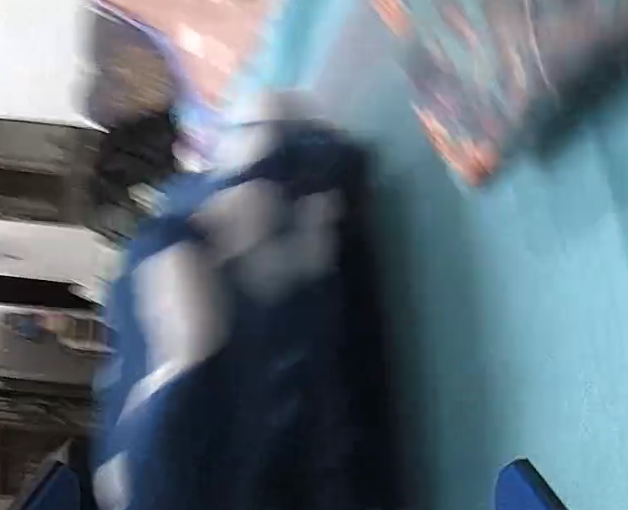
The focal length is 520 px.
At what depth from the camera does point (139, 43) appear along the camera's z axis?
1.242 m

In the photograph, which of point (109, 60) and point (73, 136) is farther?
point (73, 136)

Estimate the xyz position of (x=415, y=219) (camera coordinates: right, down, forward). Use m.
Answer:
(0.057, -0.021, 0.284)

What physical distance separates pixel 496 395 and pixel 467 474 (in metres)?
0.038

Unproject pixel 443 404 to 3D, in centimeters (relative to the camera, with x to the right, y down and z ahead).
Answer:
(6.3, 7.0, 23.2)

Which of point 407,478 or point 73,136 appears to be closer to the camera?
point 407,478

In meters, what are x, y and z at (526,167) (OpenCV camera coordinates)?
(0.092, -0.040, 0.208)

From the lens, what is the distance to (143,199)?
4.459 ft

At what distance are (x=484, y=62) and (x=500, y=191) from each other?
77mm

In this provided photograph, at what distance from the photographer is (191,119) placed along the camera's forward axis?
1.211 metres

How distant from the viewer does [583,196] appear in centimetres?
17.6

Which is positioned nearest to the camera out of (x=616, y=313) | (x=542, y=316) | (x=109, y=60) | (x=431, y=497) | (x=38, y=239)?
(x=616, y=313)

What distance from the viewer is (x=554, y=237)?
0.617ft

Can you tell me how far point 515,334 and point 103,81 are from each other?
1.528m

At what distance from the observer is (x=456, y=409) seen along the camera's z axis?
223mm

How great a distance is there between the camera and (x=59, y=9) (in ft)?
4.261

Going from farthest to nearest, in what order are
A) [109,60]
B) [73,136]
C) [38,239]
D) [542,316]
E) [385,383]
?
[73,136] → [38,239] → [109,60] → [385,383] → [542,316]

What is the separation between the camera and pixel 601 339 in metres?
0.160

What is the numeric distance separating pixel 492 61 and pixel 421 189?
129 millimetres

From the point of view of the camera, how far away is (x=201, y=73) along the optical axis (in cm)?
112.7

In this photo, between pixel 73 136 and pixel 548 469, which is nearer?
pixel 548 469

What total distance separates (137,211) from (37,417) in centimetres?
462.5

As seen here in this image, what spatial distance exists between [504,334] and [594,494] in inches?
3.14
